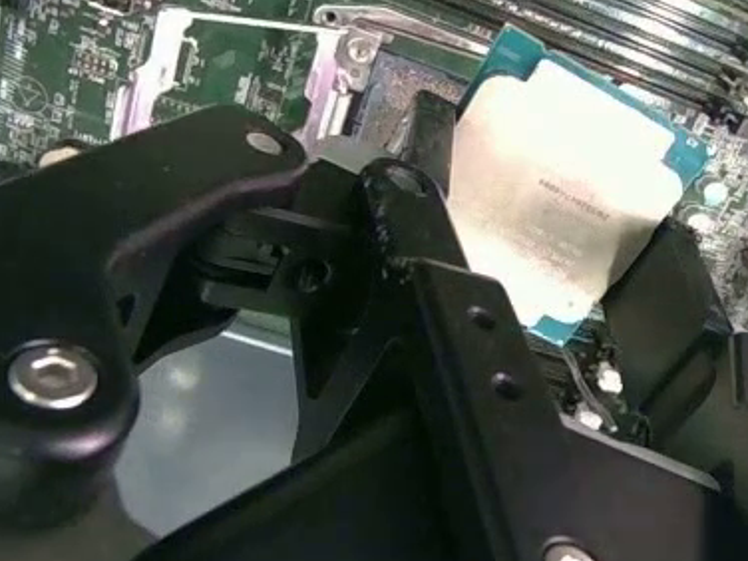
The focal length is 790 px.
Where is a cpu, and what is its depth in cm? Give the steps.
Location: (556, 205)
Edges: (455, 127), (638, 251)
Apparent span = sqrt((638 - 455)^2 + (251 - 127)^2) = 221 px
Real span: about 4.2 cm
Distance = focal length * real span / apparent span = 790 * 4.2 / 221 = 15.0 cm
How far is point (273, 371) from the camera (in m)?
0.284
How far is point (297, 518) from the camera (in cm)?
6.4
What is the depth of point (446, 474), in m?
0.070
